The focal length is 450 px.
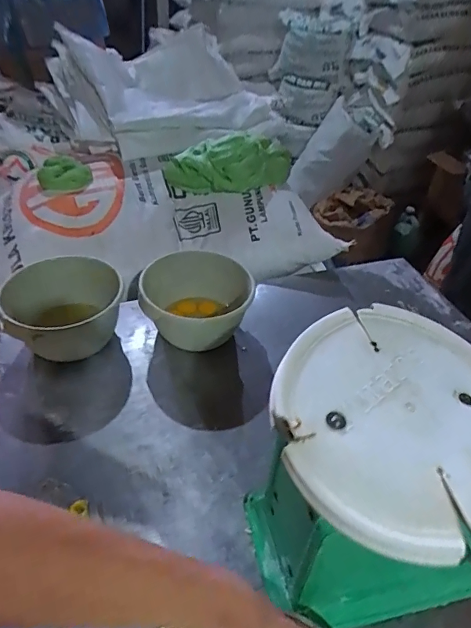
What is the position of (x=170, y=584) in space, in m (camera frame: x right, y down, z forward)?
(-0.044, 0.183, 0.306)

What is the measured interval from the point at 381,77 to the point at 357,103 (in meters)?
0.177

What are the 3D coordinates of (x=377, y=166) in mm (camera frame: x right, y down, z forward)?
(781, -810, 2488)

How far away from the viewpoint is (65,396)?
2.363ft

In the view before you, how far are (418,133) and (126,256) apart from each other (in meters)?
2.052

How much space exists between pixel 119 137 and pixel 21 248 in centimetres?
41.0

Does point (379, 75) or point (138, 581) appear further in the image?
point (379, 75)

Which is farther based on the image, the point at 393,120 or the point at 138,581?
the point at 393,120

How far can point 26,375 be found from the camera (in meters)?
0.746

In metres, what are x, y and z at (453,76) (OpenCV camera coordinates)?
(1.086, -1.181, 2.246)

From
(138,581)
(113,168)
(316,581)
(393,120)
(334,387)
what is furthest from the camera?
(393,120)

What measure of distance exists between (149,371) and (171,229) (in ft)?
1.287

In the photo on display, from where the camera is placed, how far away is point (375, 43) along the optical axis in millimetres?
2407

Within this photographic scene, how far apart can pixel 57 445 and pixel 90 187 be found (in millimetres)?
605

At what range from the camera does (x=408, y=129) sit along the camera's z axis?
2.418 meters

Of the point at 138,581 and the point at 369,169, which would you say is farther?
the point at 369,169

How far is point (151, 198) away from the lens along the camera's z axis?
1.068 metres

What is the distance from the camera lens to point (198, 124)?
1.290 m

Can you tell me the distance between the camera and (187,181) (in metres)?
1.086

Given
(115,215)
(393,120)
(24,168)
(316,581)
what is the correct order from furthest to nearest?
(393,120)
(24,168)
(115,215)
(316,581)

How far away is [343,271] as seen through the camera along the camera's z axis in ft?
3.425

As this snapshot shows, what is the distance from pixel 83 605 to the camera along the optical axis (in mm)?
293

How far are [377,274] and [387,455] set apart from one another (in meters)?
0.730
